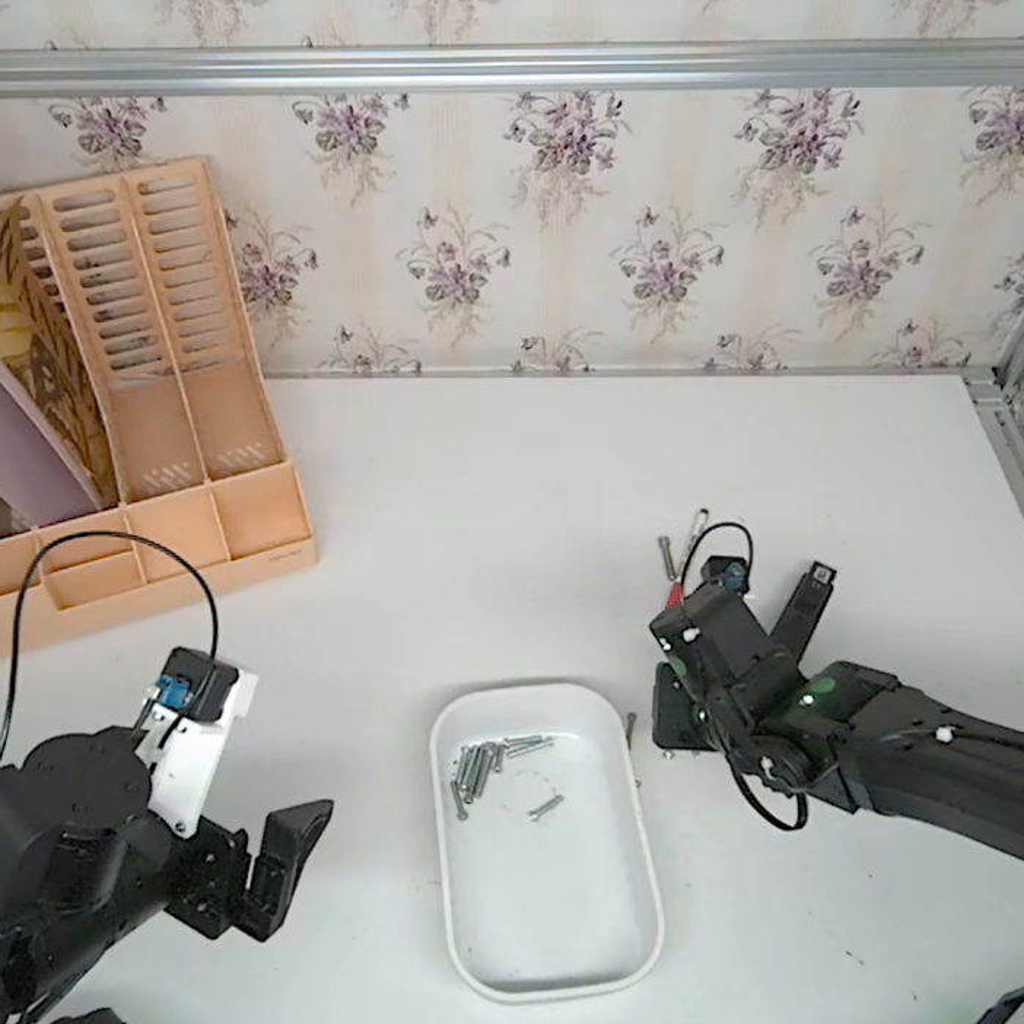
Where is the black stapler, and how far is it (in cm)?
(795, 627), 98.8 cm
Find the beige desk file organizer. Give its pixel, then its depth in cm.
(126, 298), 111.2 cm
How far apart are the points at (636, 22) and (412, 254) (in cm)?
33.2
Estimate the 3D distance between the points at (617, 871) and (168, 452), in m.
0.624
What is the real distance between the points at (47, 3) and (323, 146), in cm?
27.2
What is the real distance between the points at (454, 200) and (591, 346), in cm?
24.7
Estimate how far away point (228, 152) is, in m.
1.064
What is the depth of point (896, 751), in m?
0.583
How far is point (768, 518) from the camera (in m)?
1.108
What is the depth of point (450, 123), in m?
1.045
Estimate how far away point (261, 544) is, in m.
1.030
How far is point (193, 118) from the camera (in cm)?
104.5
